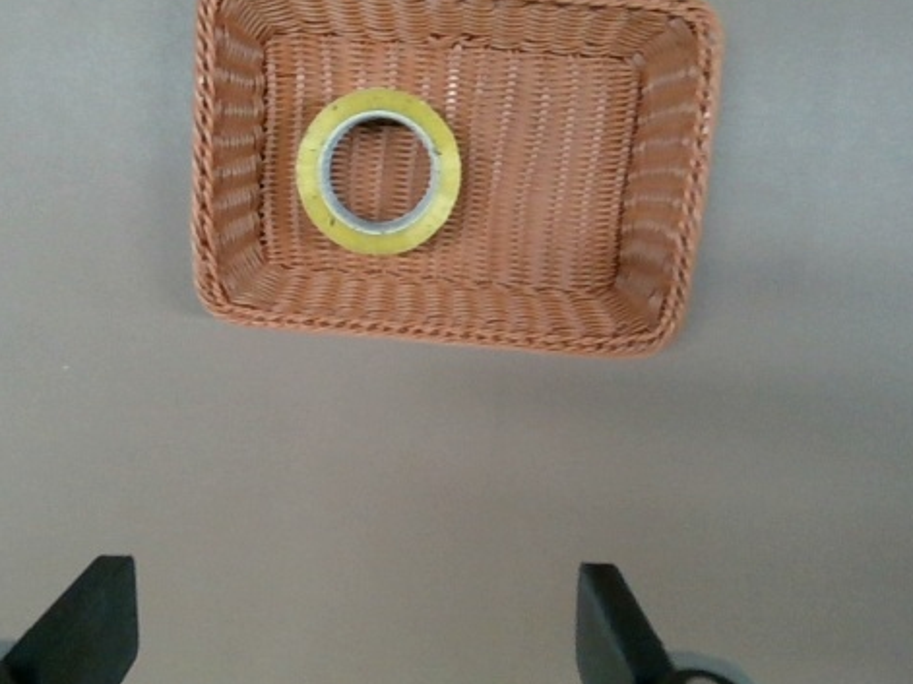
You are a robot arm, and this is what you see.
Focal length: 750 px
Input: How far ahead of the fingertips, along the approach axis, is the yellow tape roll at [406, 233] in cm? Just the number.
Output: 36.4
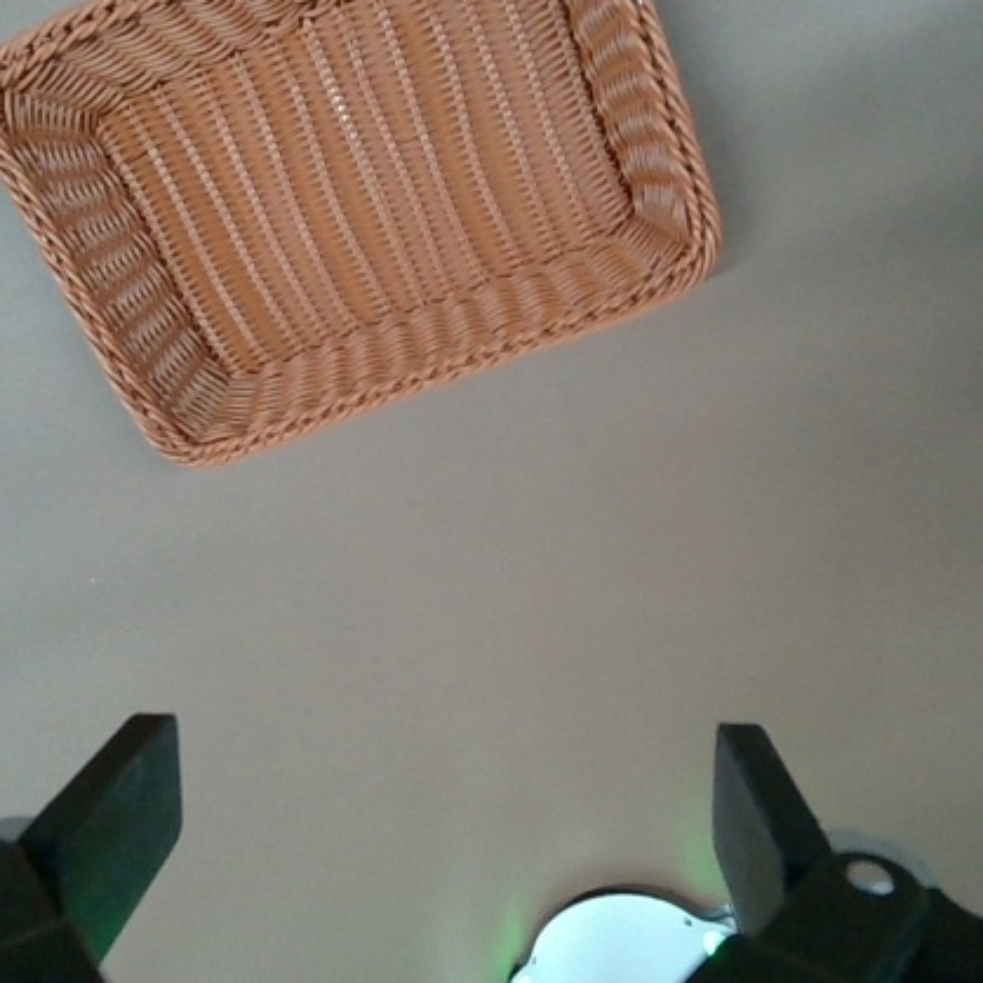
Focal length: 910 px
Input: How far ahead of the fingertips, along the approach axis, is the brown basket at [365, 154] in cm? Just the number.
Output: 37.8
